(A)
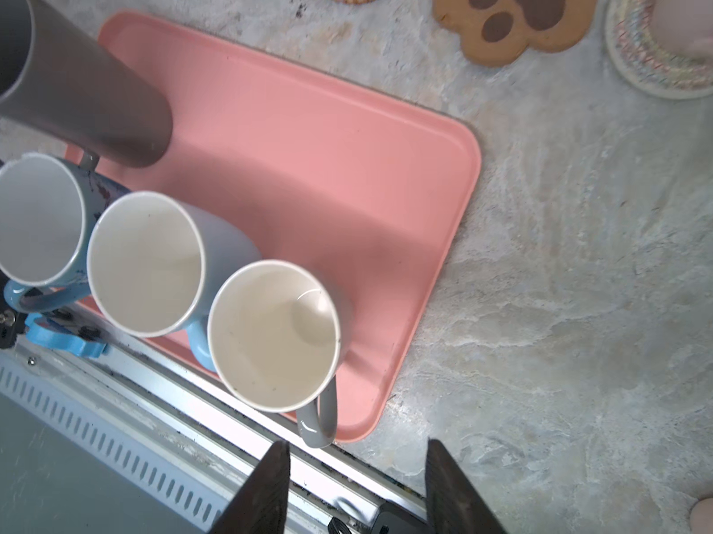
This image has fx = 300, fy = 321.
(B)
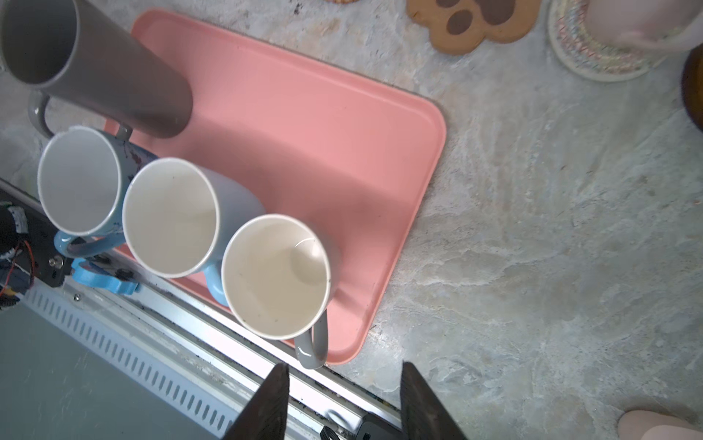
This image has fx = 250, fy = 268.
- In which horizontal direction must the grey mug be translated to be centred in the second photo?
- right
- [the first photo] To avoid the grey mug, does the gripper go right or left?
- right
